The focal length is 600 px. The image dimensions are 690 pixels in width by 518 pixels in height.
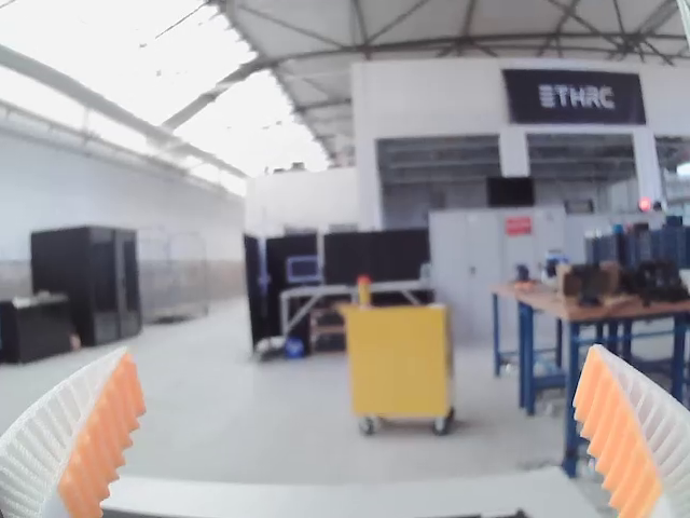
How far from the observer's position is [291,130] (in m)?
8.337

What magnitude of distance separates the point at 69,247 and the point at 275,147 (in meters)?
3.540

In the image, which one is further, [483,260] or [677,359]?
[483,260]

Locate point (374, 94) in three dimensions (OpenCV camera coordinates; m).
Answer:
(0.250, -2.067, 6.671)

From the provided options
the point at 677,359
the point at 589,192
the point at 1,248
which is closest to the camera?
the point at 677,359

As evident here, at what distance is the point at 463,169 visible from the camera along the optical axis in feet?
22.711

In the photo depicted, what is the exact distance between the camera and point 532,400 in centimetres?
411.1

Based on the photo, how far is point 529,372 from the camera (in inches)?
164.66

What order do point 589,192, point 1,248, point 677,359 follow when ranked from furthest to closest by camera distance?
point 589,192, point 1,248, point 677,359

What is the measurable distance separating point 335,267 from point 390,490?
5.252 meters

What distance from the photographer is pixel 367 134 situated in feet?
22.126

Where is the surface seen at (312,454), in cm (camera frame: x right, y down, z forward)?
(-26.2, 116.7, 363.9)

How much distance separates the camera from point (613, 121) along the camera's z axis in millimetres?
6144

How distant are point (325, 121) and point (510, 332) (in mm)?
4109

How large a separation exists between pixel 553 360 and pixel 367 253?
227.3cm

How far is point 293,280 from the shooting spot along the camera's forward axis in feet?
22.143

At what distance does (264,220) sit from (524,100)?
3527 millimetres

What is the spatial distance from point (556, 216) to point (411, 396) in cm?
279.0

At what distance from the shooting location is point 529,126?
21.077ft

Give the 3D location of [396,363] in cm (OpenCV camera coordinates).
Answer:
(27.9, 59.1, 382.5)

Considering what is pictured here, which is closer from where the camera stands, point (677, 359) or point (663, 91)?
point (677, 359)

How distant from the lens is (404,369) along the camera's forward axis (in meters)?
3.804

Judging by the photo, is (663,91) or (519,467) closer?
(519,467)
